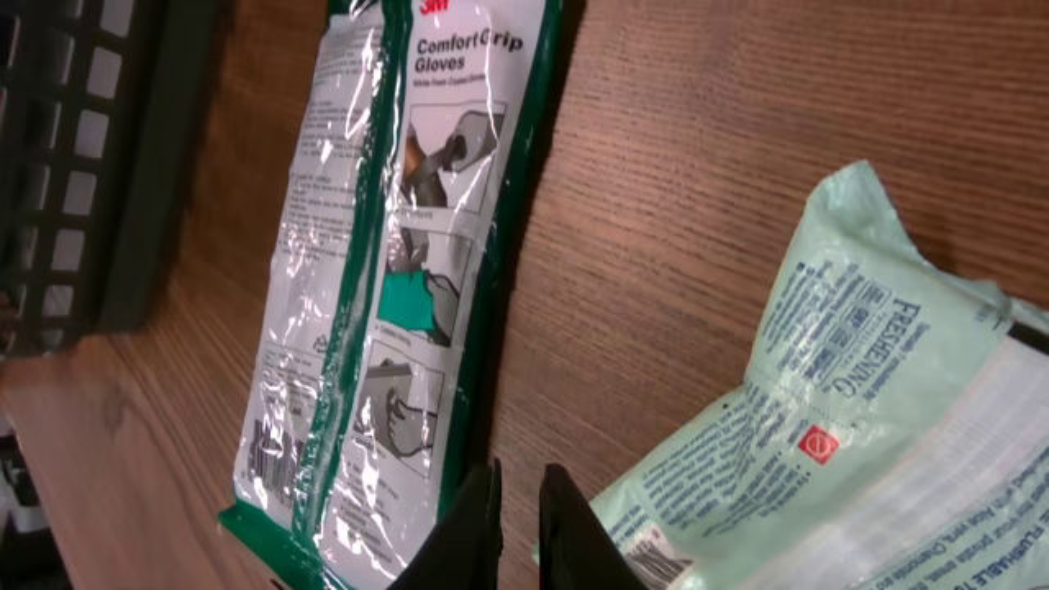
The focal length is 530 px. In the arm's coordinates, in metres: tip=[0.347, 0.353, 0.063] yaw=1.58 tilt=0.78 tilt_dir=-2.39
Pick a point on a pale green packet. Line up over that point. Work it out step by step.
Pale green packet: at (810, 484)
Spot straight below the gripper: (658, 436)
Error right in the image ≈ 0.041 m
Error up in the image ≈ -0.003 m
Image right, in the arm's axes = (cos(yaw), sin(yaw)) = (cos(1.58), sin(1.58)) = (-0.009, 1.000)
Image up, in the arm's axes = (-sin(yaw), cos(yaw)) = (-1.000, -0.009)
Move = error right × image right + error up × image up = 0.041 × (-0.009, 1.000) + (-0.003) × (-1.000, -0.009) = (0.003, 0.041) m
Goal = tip + move = (0.347, 0.353) + (0.003, 0.041) = (0.350, 0.394) m
Length of the move = √(0.003² + 0.041²) = 0.041 m
Lined up to begin with (within 0.02 m)? 0.041 ≥ 0.02, so no
